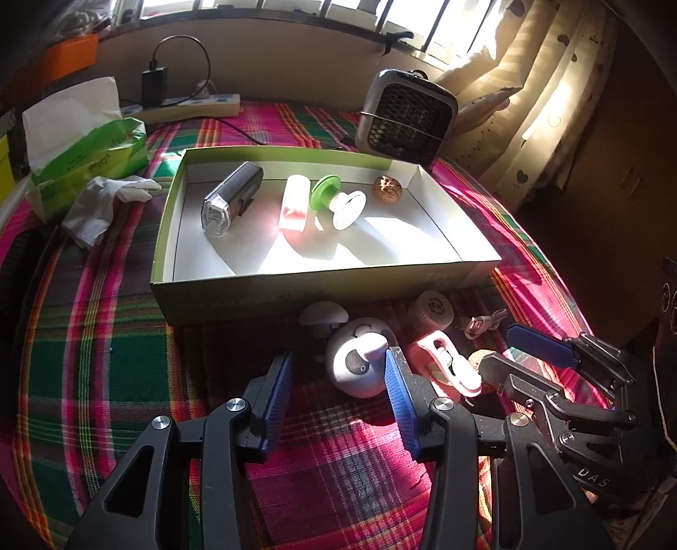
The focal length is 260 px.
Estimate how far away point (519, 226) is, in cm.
36.6
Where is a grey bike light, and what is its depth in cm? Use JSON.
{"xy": [233, 199], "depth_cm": 15.6}
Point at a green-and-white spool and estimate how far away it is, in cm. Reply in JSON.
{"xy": [339, 201], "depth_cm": 18.1}
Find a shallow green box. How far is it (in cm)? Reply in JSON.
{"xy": [296, 292], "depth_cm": 13.0}
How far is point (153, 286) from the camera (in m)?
0.092
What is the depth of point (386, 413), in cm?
12.5
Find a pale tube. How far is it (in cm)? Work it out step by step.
Pixel: (294, 203)
Edges: (281, 200), (308, 204)
Apparent size = √((308 − 281)² + (204 − 200)²) = 27 px
Physical size ≈ 1.9 cm
Depth = focal length × physical size / apparent size = 260 × 1.9 / 27 = 18.3 cm
